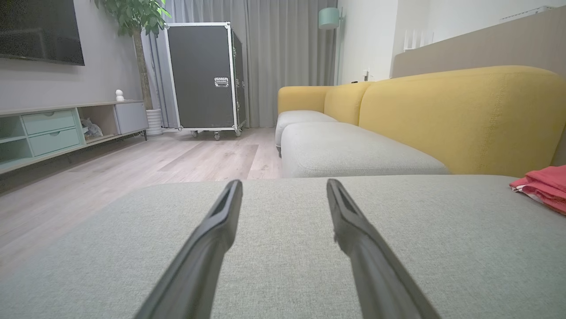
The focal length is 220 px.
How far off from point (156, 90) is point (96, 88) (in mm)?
1277

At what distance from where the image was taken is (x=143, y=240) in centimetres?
29.7

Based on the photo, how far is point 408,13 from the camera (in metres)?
1.658

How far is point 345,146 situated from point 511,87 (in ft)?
1.762

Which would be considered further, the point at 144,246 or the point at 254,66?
the point at 254,66

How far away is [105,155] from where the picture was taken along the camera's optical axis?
6.807 ft

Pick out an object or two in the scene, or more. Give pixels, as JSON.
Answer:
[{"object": "garment", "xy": [541, 186]}]

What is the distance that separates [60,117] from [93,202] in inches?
38.07

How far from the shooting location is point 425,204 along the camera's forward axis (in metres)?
0.371

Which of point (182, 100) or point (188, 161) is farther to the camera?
point (182, 100)

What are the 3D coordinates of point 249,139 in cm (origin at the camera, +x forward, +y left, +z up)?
(276.1, 43.2, 37.0)

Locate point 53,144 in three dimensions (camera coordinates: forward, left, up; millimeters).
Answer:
(1544, 1728, 184)

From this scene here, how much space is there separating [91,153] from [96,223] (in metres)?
2.429

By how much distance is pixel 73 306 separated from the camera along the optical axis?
20.1 centimetres

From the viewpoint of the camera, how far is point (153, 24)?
2568mm

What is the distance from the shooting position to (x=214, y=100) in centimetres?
255.7

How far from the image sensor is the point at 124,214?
37.2 centimetres

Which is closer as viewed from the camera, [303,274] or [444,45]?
[303,274]
